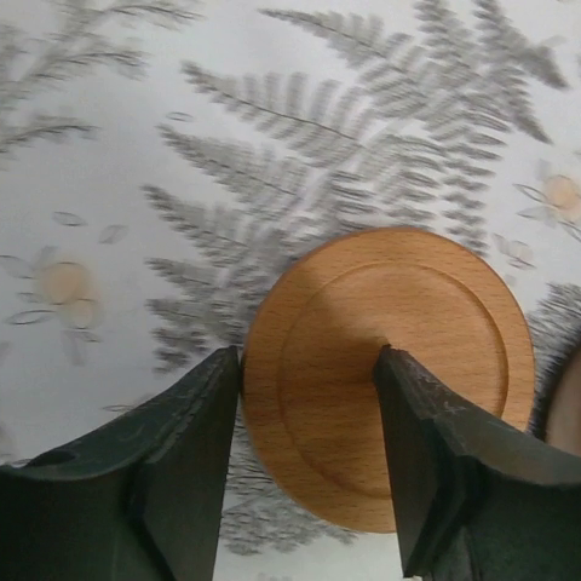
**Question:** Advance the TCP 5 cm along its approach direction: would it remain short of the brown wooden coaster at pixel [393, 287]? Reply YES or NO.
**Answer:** NO

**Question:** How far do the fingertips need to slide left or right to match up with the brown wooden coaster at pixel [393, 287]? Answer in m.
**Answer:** Right by 0.023 m

